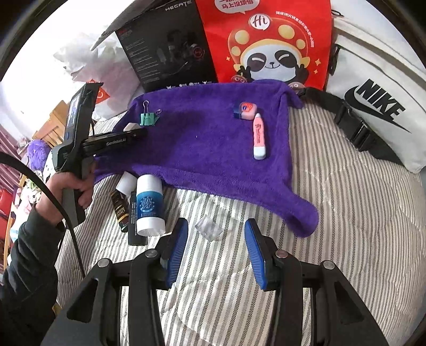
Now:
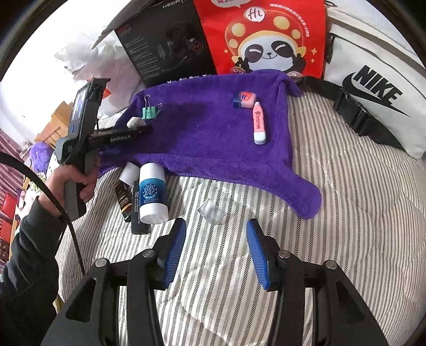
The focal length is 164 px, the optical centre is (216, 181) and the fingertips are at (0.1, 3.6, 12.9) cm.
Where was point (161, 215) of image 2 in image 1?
[158, 229]
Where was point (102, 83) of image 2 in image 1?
[95, 88]
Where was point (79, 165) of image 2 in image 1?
[75, 171]
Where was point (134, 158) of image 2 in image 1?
[131, 168]
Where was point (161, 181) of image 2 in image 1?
[158, 194]
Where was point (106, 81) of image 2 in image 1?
[99, 86]
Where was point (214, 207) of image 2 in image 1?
[211, 222]
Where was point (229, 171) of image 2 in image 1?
[228, 188]
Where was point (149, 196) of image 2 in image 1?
[146, 209]
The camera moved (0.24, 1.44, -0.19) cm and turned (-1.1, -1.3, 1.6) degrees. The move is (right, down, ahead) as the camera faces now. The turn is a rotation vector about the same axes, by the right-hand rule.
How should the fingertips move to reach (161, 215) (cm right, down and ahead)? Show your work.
Same point in image 1: (158, 229)
Lens distortion: too large to triangulate
Estimated depth ~ 18.1 cm
Right of the camera ~ -6.5 cm
Down from the camera ~ 4.1 cm
Offset = (right, down, depth) - fingertips = (-6.5, 4.1, 18.1) - (0.1, 3.6, 12.9) = (-6.6, 0.5, 5.2) cm
Between the fingers? no
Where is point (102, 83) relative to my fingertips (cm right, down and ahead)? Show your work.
Same point in image 1: (95, 88)
Lens distortion: too large to triangulate
Estimated depth ~ 15.6 cm
Right of the camera ~ -15.9 cm
Down from the camera ~ -13.5 cm
Offset = (right, down, depth) - fingertips = (-15.9, -13.5, 15.6) - (0.1, 3.6, 12.9) = (-16.0, -17.1, 2.7) cm
Between the fingers? no
